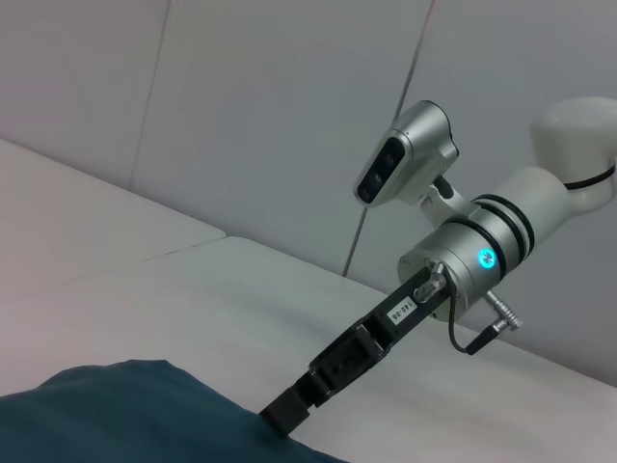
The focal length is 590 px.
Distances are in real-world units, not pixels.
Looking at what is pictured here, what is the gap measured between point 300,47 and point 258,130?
0.435ft

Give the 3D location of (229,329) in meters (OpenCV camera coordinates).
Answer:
(-0.070, 0.092, 0.574)

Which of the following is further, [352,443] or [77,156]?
[77,156]

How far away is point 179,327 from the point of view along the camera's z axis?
547 millimetres

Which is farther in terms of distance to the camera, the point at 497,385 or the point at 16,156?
the point at 16,156

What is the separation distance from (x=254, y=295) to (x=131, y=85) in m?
0.45

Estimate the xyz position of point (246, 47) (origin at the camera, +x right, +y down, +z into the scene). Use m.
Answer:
(-0.082, -0.276, 0.866)

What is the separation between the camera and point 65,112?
98.0cm

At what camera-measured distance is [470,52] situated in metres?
0.77

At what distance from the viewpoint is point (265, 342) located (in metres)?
0.57

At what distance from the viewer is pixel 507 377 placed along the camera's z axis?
2.194 feet

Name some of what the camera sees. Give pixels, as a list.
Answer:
- cloth (126, 416)

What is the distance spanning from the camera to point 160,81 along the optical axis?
91.8cm

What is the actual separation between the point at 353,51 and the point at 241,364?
49.2cm

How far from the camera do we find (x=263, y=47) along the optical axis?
0.86 m

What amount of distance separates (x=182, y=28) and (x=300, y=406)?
2.269 feet

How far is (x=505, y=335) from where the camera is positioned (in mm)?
801

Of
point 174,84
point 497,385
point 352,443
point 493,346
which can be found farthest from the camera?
point 174,84
